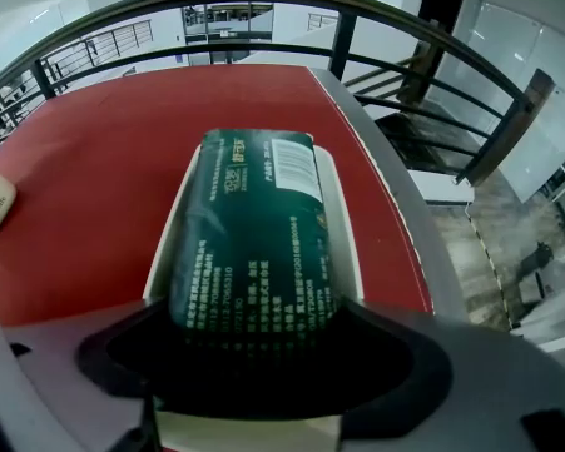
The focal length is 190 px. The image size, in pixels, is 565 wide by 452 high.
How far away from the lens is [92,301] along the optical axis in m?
0.12

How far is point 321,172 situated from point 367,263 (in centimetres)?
10.4

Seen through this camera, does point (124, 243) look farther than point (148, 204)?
No

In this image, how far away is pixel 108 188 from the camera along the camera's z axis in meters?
0.18

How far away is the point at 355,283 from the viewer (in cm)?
12.9

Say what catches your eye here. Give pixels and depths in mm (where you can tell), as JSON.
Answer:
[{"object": "white container", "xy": [167, 249]}, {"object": "dark rail", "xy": [348, 6]}, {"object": "packet", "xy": [251, 242], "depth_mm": 100}]

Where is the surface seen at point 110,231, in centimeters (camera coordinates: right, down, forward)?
(-18.9, 1.0, 15.8)

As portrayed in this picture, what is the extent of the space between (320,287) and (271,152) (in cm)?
8.9

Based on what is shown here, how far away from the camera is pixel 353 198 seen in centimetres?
22.9

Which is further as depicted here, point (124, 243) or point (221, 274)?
point (124, 243)

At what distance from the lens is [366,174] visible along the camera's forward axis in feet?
0.84

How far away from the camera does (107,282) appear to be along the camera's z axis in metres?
0.13

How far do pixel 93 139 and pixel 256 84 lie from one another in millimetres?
385

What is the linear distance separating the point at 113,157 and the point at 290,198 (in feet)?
0.97

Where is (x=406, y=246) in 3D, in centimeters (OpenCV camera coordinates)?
(14.4, 2.5, 20.6)

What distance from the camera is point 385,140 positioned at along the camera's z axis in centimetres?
31.5

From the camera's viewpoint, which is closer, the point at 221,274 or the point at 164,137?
the point at 221,274

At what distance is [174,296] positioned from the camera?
3.36 inches
